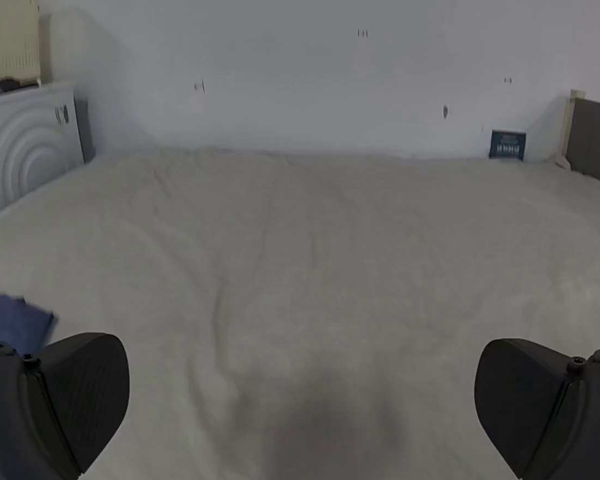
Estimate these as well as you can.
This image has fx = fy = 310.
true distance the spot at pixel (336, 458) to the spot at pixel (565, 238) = 64 cm
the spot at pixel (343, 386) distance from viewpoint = 32 cm
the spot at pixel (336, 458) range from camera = 25 cm
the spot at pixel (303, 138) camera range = 116 cm
